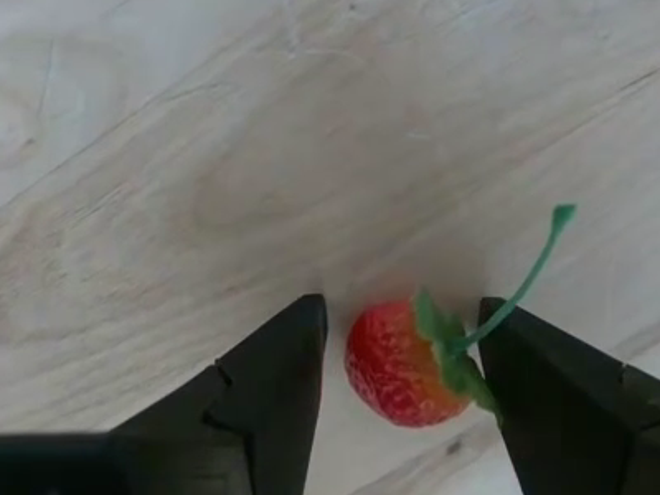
Prompt: what's the real distance point [65, 154] to the small red berry at [401, 363]
Round it.
Response: approx 3in

Prompt: How far does the camera sit from the small red berry at [401, 363]? Round it.
Response: The small red berry at [401, 363] sits about 4in away.

Prompt: Check whether the distance from the camera to point [99, 419] is below 9in. Answer yes or no.
Response: yes

Prompt: Quick one: depth of point [509, 220]? Round it.
Response: It's about 4in away.

Prompt: Please verify whether the lens is less than 5in from point [616, 375]. Answer yes or no.
Response: yes

Prompt: Is point [566, 363] nearer than 1.4in to the camera or not? Answer yes or no.
Response: no

